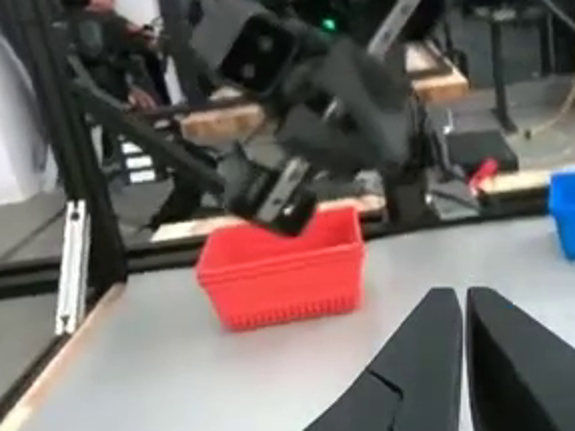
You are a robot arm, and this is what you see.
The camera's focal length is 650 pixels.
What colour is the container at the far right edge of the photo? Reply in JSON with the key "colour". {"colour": "blue"}
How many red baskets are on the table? There is one red basket on the table.
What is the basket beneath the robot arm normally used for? It is normally used for holding or carrying small items.
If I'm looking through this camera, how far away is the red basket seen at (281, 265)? 58.4 cm, roughly.
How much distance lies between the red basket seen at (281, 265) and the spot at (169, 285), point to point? 21.8 cm
